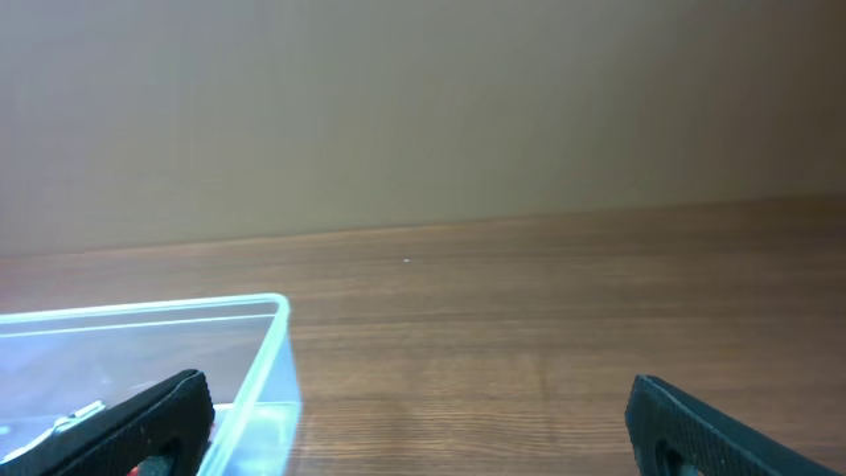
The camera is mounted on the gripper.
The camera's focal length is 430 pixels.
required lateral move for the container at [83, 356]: left
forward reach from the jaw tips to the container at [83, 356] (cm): 18.9
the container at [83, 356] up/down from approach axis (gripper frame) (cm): down 15.2
